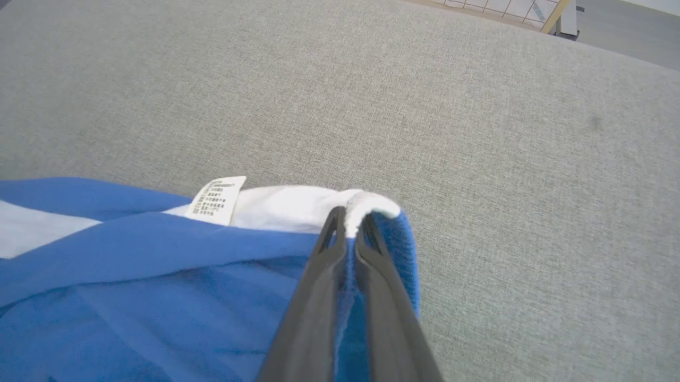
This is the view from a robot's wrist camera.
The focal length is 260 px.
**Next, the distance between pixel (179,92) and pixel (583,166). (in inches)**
11.5

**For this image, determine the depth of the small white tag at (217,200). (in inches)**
5.3

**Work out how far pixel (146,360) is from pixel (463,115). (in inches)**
9.0

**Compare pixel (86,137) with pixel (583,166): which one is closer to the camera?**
pixel (583,166)

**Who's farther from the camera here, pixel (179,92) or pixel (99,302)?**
pixel (179,92)

